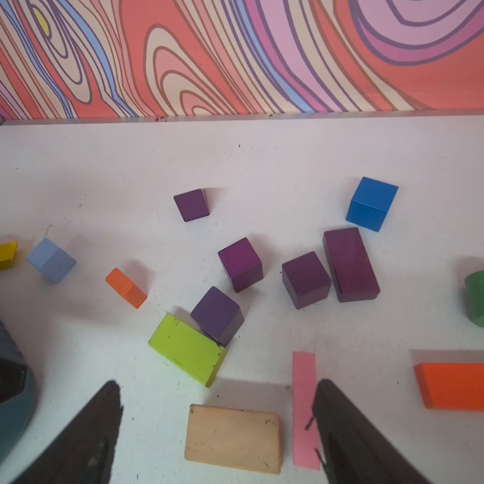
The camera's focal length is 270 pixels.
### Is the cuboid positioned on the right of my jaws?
yes

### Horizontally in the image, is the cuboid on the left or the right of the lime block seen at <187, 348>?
right

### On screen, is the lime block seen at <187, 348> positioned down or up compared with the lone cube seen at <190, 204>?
down

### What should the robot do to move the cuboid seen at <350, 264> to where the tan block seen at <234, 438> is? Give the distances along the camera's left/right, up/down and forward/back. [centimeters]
left 10.2cm; down 9.9cm; back 5.6cm

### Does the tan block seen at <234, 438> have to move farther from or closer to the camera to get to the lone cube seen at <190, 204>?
farther

